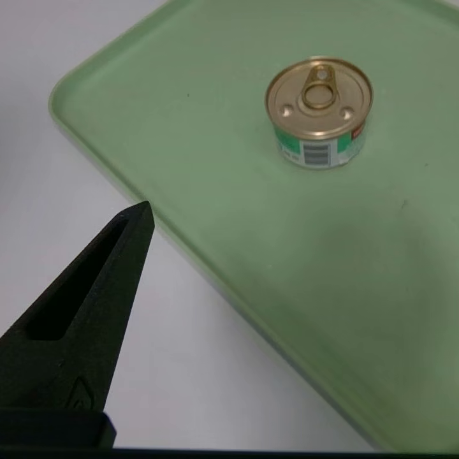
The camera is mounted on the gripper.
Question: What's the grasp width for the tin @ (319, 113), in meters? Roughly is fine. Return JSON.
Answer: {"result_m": 0.06}

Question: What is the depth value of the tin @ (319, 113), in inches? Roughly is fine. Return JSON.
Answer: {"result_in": 10}

